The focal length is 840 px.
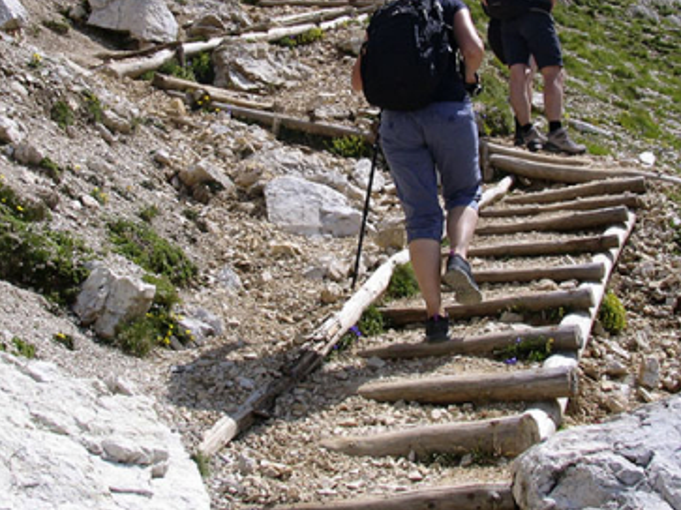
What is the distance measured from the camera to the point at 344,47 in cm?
1461

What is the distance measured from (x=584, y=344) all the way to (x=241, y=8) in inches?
475

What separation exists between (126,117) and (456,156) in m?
5.09

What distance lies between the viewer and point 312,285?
8026mm

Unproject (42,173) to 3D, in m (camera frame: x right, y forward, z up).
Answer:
(-2.81, 7.83, 0.78)

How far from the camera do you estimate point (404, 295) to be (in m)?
7.69

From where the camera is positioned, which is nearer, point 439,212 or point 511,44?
point 439,212

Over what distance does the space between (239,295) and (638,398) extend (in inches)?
144

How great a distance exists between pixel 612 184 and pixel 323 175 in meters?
3.35

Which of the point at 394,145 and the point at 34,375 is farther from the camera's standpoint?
the point at 394,145

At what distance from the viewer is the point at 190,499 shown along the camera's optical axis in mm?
4531

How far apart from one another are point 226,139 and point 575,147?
14.5ft

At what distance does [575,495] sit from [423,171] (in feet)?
9.35

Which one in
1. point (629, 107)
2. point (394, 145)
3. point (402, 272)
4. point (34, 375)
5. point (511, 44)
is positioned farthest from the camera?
point (629, 107)

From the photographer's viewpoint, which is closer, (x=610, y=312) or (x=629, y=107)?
(x=610, y=312)

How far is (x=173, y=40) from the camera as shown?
1340 centimetres

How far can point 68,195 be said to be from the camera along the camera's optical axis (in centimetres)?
776

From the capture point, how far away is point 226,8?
15334 mm

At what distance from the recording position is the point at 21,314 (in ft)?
19.6

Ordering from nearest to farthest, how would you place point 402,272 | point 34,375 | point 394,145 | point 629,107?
point 34,375 < point 394,145 < point 402,272 < point 629,107

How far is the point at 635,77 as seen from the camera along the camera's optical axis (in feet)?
65.8

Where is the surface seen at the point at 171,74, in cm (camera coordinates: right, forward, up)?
(-255, 1250, 274)

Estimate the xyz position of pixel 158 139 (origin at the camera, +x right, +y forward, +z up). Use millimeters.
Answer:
(-2203, 10053, 1406)
